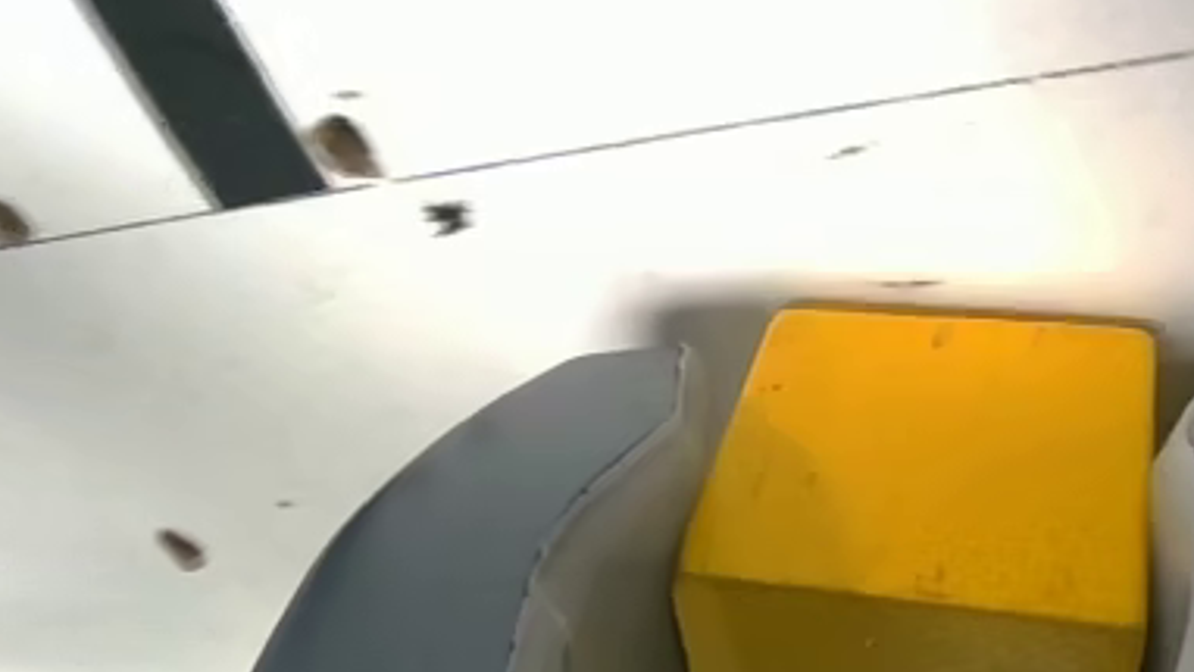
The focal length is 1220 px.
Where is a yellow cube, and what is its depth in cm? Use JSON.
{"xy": [920, 564], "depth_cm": 10.8}
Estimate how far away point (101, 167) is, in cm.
15.9
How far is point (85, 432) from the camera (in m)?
0.20
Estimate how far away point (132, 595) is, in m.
0.24
